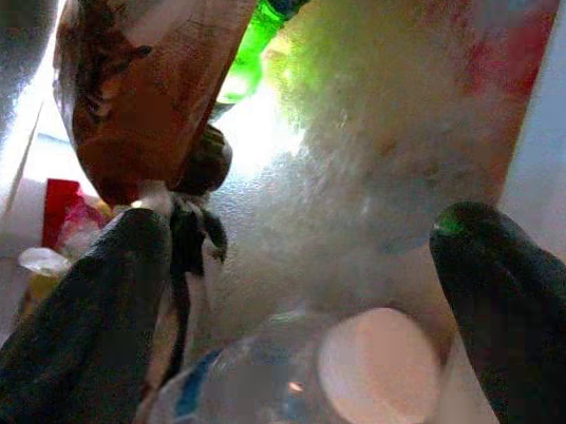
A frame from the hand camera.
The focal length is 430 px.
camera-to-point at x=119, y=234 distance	8.3 cm
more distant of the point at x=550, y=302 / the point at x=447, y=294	The point at x=447, y=294
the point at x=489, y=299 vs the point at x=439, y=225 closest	The point at x=489, y=299
